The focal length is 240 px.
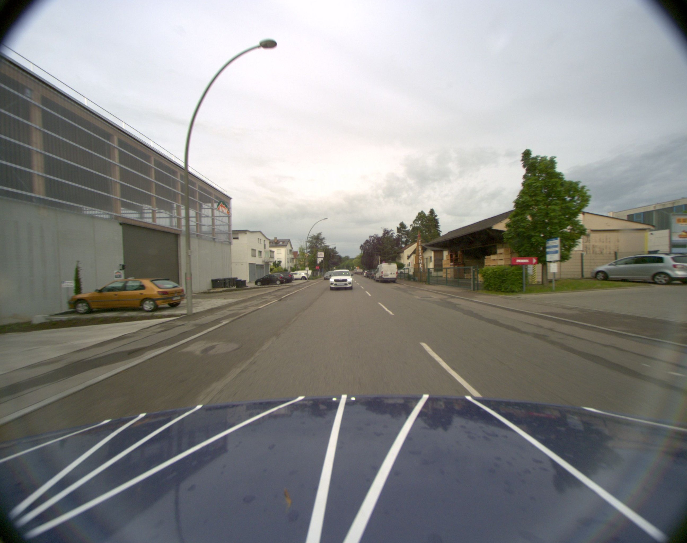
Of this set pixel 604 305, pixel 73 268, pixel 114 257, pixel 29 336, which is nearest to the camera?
pixel 29 336

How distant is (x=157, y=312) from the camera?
10.5 meters

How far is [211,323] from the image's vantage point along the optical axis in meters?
8.20

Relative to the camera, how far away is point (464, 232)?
2921 cm

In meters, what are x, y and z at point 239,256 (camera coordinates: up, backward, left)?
(3.23, -44.04, 19.16)

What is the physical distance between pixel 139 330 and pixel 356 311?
7.31 meters

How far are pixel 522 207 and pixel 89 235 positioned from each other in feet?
86.9

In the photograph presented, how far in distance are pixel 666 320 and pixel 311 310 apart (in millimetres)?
11494

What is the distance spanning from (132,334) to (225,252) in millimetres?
27953

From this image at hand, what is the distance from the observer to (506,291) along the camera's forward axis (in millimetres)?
14402

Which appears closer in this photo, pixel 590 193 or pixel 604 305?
pixel 604 305

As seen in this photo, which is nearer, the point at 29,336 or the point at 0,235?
the point at 29,336

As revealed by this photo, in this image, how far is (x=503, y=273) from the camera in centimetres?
1438

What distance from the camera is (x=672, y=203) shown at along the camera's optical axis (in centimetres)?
3289

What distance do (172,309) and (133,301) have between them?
5.42 feet

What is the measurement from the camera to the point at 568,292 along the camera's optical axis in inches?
514

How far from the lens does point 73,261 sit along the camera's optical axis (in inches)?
558

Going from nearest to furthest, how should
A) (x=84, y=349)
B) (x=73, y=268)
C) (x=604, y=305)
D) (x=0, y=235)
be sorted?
(x=84, y=349)
(x=604, y=305)
(x=0, y=235)
(x=73, y=268)

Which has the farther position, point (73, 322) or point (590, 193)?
point (590, 193)

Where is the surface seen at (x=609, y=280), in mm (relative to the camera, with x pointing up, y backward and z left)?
(-355, -14493, -15885)

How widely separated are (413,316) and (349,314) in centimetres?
239

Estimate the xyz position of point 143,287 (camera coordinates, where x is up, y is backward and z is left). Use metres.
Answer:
(-0.54, -9.83, 8.20)

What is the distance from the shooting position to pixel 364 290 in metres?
20.1
